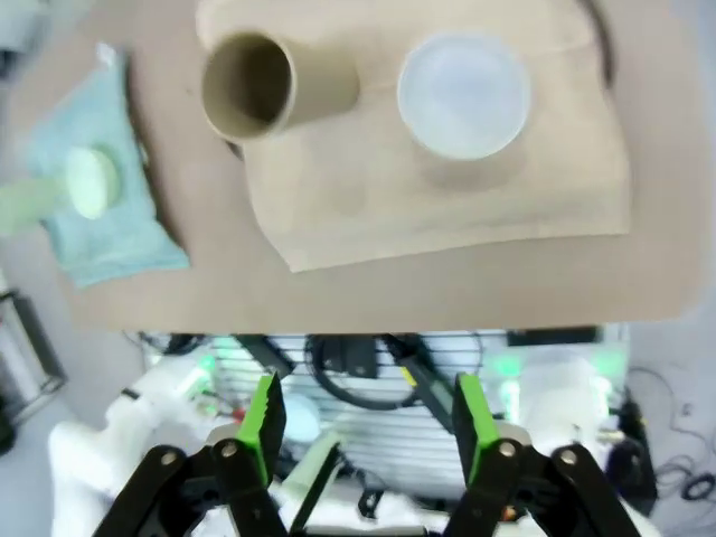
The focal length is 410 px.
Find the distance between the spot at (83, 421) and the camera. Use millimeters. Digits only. 3442
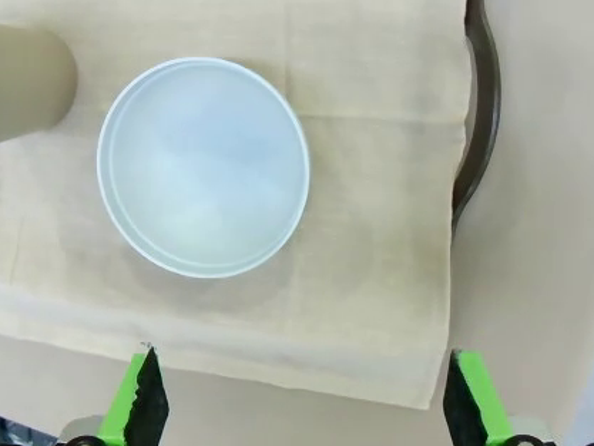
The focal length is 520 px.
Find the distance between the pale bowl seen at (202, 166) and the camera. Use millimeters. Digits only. 295
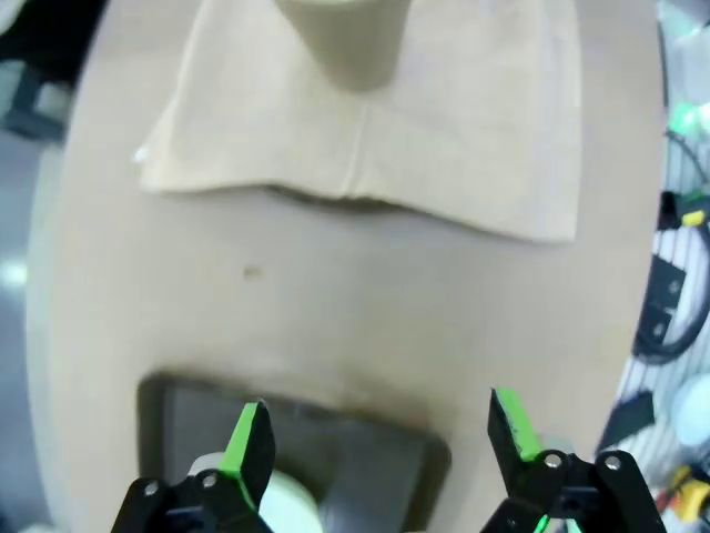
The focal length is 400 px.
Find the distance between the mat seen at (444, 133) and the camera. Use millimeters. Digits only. 301
